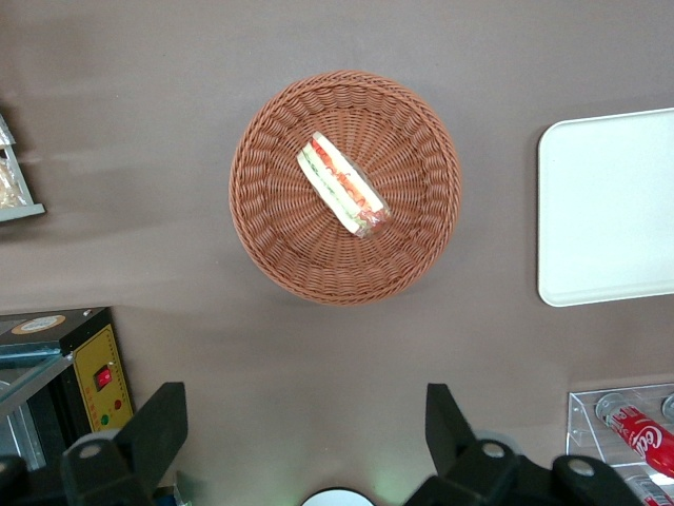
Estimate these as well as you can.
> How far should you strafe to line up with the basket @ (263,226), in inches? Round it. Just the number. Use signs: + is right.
-4
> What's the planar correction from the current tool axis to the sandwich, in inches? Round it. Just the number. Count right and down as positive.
1, -3
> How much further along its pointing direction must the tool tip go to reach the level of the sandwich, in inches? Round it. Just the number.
13
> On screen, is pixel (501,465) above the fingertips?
no
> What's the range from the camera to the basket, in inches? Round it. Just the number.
22
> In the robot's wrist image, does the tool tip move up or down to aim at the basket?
up
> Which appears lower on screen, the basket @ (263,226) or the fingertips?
the fingertips
